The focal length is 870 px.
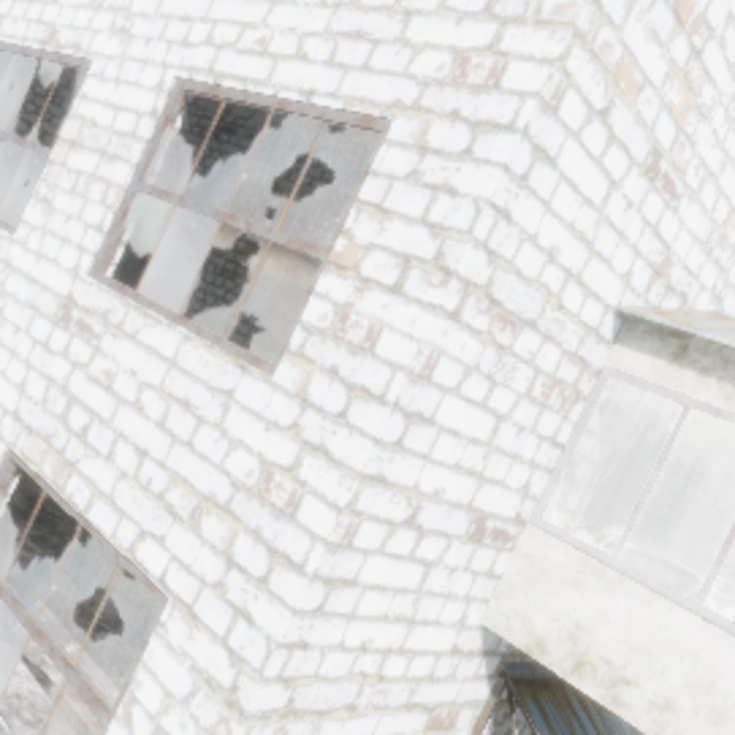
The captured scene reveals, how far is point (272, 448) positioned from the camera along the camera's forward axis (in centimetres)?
633

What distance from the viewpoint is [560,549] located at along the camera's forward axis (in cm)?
768

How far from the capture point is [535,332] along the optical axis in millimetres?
6846

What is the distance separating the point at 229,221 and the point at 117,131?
2.19m

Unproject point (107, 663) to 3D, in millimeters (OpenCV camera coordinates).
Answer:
(-3953, 4433, 12805)

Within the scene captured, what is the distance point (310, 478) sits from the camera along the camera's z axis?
6.06 metres

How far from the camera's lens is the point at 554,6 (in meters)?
5.93

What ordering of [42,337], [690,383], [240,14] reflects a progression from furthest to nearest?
[42,337] > [240,14] > [690,383]

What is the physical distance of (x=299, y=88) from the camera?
23.6ft

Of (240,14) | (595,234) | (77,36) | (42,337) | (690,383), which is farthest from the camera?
(77,36)

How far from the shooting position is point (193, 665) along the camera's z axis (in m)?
6.22

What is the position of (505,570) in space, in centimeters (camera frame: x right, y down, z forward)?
(119, 180, 790)

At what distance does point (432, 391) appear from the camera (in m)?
6.12

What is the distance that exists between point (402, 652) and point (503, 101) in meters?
4.30

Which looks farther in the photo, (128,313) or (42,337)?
(42,337)

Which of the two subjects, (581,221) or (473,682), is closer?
(581,221)

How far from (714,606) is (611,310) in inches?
175

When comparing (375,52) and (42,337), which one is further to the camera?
(42,337)

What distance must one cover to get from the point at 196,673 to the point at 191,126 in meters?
19.7

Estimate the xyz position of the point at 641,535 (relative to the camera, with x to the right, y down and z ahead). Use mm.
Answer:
(3198, 1981, 10712)

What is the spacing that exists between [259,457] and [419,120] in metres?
2.72

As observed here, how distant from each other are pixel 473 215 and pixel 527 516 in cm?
314

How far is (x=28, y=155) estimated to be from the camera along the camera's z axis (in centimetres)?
2191
